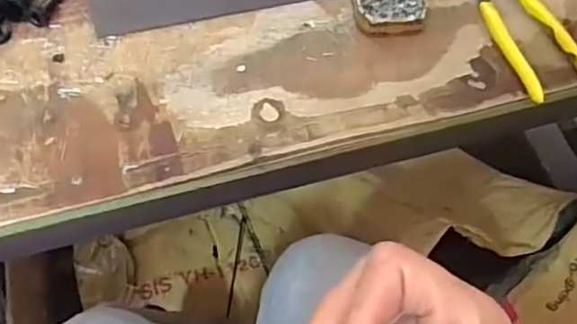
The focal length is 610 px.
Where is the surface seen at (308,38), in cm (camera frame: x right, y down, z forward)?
(1.7, -10.4, 50.3)

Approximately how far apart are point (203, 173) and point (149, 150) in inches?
1.76

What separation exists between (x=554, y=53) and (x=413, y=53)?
0.111 m

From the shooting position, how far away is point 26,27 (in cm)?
51.7

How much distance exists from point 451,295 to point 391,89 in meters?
0.270

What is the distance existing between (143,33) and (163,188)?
0.153m

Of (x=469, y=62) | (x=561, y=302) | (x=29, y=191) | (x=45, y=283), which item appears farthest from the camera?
(x=45, y=283)

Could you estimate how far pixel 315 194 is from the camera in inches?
39.77

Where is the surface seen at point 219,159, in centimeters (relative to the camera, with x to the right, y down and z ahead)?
(-5.0, -0.2, 44.4)

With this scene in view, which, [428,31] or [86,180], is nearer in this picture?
[86,180]

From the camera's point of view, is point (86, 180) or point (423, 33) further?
point (423, 33)

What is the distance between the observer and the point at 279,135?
1.477 feet

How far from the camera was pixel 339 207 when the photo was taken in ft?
3.087

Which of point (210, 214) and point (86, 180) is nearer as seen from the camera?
point (86, 180)

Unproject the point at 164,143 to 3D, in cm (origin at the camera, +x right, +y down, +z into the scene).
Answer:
(-9.1, -1.4, 45.3)

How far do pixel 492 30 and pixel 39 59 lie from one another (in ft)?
1.212

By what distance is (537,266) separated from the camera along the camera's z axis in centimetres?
92.9

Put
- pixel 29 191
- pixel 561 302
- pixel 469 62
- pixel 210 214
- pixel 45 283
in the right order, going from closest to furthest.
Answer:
1. pixel 29 191
2. pixel 469 62
3. pixel 561 302
4. pixel 45 283
5. pixel 210 214

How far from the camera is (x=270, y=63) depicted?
49.1 cm

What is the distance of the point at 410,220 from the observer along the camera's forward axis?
0.821 metres

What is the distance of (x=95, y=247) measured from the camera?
3.750ft

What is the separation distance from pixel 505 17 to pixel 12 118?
0.404 metres

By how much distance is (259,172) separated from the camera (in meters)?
0.448
